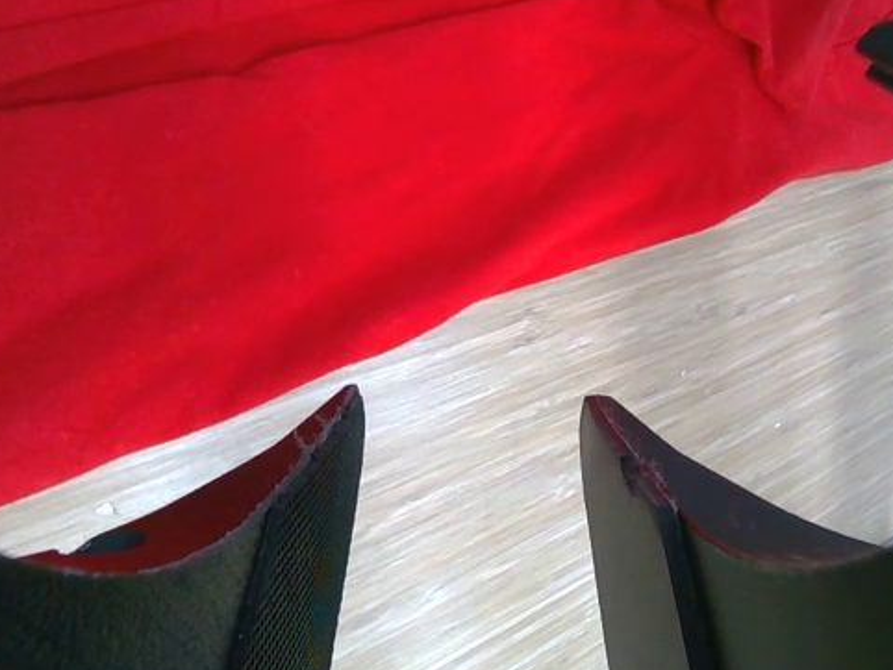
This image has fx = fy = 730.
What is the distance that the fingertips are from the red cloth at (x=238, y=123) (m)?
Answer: 0.130 m
